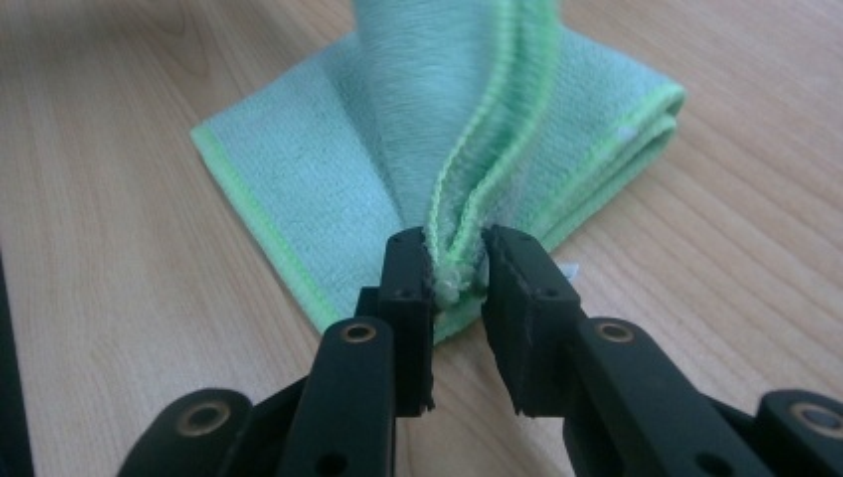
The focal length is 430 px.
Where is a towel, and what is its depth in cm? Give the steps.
Pixel: (335, 142)
Edges: (277, 268), (575, 33)
Span in pixels = √((575 - 277)² + (268 - 33)²) = 380 px
Physical span ≈ 12.5 cm
Distance = focal length × physical span / span in pixels = 430 × 12.5 / 380 = 14.1 cm
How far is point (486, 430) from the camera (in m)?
0.111
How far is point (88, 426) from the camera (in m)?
0.126
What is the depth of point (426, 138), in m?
0.115
